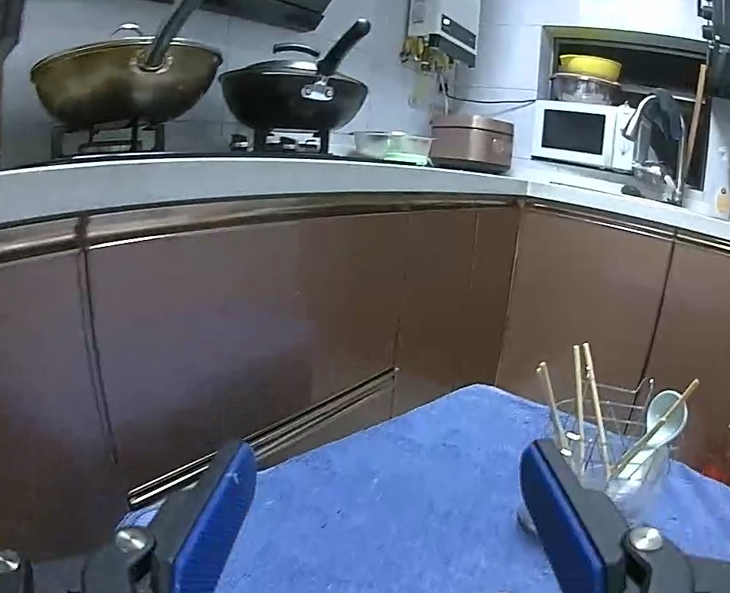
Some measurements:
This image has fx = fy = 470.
Please verify whether the lens is less than 930 millimetres from pixel [90, 426]. Yes or no?
Answer:
yes
Tell me how far it is between pixel [118, 11] and pixel [90, 426].
Answer:
883 millimetres
Does pixel [631, 171] fall at a range of less than 2100 millimetres from the camera? Yes or no?
Answer:
yes
Identify the one closer to the camera: pixel [616, 69] or pixel [604, 580].
Answer:
pixel [604, 580]
Say the depth of pixel [503, 425].
Answer:
643 millimetres
What's the depth of pixel [118, 11] in this frame?
Answer:
788 millimetres
How far are pixel [604, 580] and pixel [503, 425] from each other?
Answer:
617 millimetres
